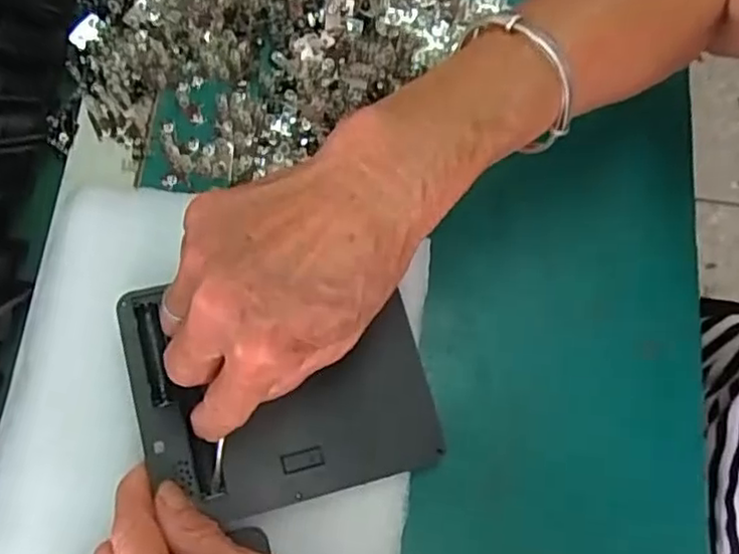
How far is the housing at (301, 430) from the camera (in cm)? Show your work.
Edge pixels: (134, 407), (436, 407)
Real size ≈ 14.1 cm
Size in pixels = 436 - 134 = 302 px
Focal length ≈ 680 px
Depth = focal length * real size / size in pixels = 680 * 14.1 / 302 = 31.7 cm
